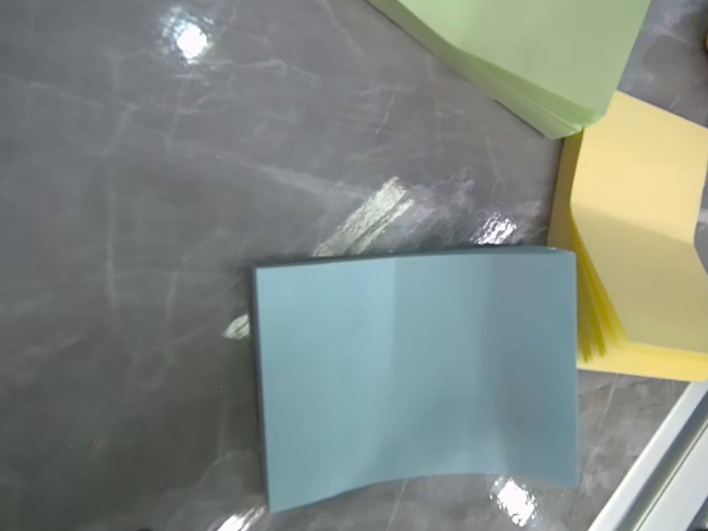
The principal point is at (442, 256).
Prompt: How is the blue page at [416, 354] positioned relative to the camera? Give its x, y, z in centimeters, where the axes are x right, y down, z forward.
Response: (-0.3, 2.3, 13.2)

